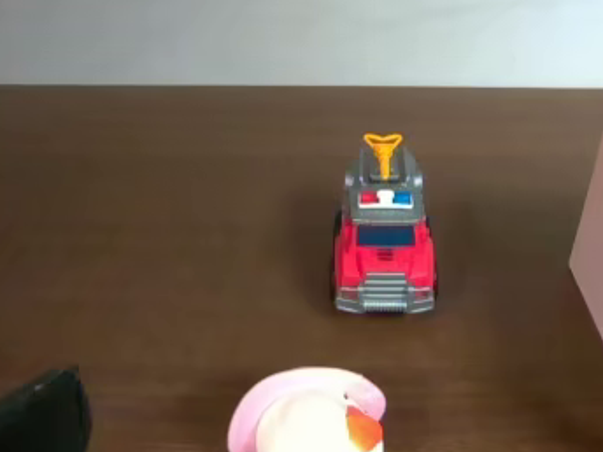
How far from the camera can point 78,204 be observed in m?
0.46

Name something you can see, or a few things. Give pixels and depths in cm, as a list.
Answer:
- truck (386, 239): 31.8 cm
- duck (307, 437): 23.4 cm

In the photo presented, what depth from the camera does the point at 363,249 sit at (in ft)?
1.07

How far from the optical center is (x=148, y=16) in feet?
1.99

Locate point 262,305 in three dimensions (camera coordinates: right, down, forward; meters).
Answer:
(-0.023, 0.049, 0.358)

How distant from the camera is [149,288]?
379mm

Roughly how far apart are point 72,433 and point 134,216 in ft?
1.18

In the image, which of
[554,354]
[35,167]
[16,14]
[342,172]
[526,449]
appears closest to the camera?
[526,449]

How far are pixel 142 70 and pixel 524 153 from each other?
42.0cm

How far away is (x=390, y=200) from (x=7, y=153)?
39.1cm

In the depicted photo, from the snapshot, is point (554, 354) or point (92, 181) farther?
point (92, 181)

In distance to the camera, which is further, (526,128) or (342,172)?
(526,128)

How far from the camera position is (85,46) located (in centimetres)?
63.5

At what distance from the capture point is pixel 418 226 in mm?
319

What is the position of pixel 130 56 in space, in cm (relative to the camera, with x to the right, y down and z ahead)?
(-18.6, -18.6, 63.6)

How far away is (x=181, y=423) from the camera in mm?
297

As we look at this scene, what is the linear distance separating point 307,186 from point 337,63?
20.9cm

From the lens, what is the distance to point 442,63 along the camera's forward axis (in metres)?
0.59
